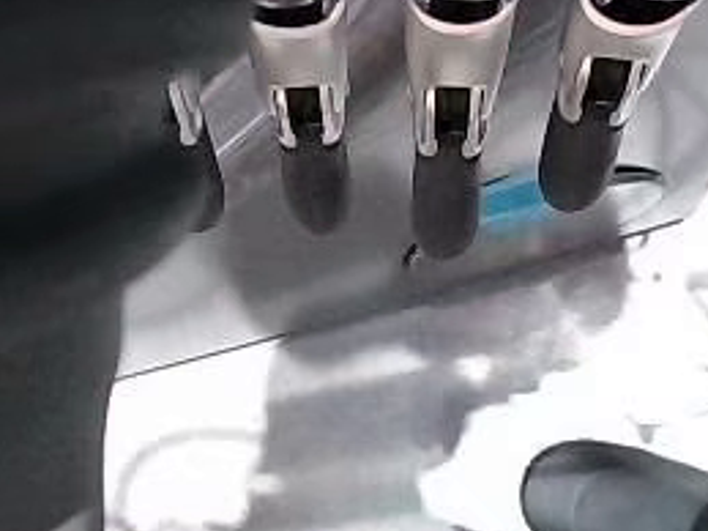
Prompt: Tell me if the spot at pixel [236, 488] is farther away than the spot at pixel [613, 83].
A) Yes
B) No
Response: A

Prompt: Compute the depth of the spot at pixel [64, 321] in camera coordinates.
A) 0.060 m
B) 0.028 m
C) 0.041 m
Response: A

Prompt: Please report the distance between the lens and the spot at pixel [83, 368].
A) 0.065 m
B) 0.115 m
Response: A

